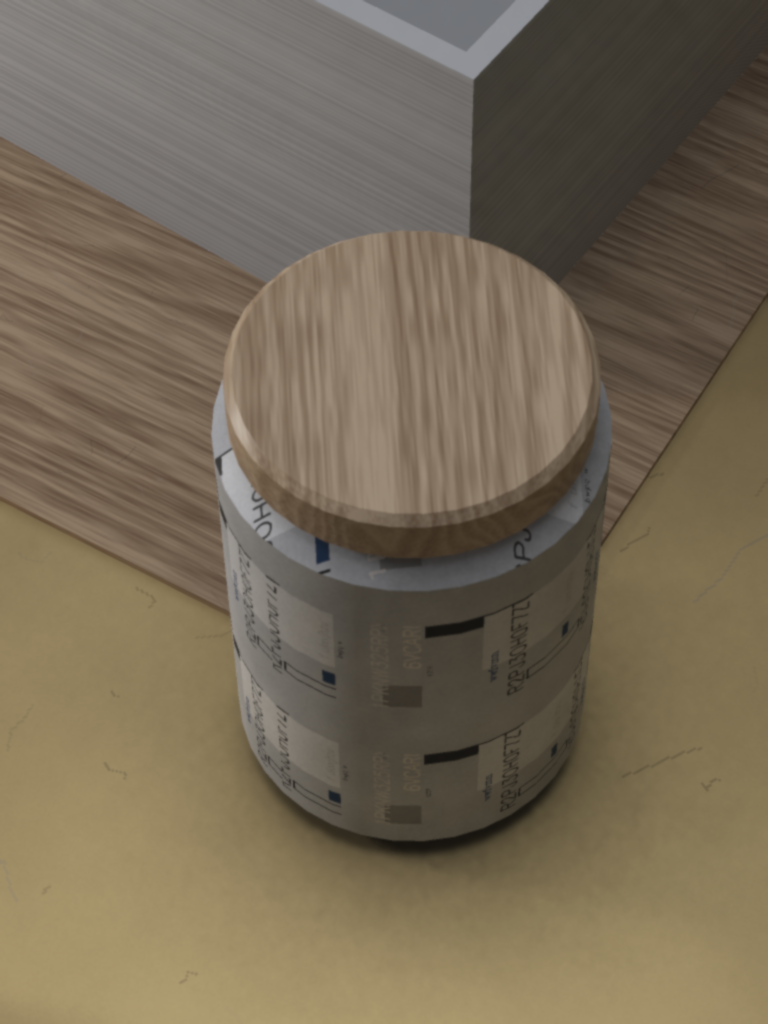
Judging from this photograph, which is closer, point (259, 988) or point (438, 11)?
point (259, 988)

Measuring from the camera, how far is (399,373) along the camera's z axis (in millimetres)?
541

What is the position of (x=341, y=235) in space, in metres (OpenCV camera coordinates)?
(-0.011, -0.074, 0.693)

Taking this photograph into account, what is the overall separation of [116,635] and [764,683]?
16.7 cm

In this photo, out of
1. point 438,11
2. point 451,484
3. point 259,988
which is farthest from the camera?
point 438,11

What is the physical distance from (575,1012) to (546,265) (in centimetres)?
21.6

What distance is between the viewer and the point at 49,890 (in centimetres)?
62.5

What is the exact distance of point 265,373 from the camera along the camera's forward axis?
542 mm

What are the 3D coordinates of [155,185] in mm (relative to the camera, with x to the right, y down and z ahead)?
(-65, -93, 733)

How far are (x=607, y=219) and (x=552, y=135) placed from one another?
72 millimetres

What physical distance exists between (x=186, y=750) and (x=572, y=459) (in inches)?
6.38

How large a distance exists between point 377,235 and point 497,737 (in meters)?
0.119

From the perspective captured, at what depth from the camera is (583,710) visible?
653 millimetres

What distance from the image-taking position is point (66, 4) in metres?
0.695

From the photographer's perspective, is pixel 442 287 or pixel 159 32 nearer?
pixel 442 287

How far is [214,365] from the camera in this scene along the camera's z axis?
28.18 inches

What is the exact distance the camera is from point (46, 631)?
668 mm

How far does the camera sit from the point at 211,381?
0.712 meters

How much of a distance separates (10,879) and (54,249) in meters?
0.200

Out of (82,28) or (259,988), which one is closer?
(259,988)

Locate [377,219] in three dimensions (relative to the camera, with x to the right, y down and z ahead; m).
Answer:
(-0.002, -0.077, 0.677)

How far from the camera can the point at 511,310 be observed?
21.70 inches

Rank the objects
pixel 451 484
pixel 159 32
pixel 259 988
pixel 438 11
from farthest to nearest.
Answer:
pixel 438 11, pixel 159 32, pixel 259 988, pixel 451 484
